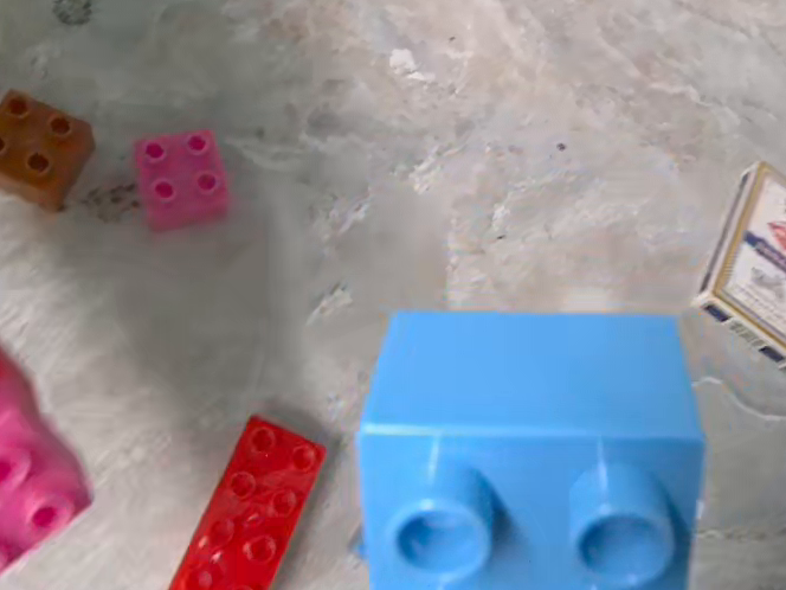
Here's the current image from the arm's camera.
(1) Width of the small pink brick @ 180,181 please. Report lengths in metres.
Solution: Looks like 0.034 metres.
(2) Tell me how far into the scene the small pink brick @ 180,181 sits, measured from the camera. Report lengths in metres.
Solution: The small pink brick @ 180,181 sits about 0.325 metres away.
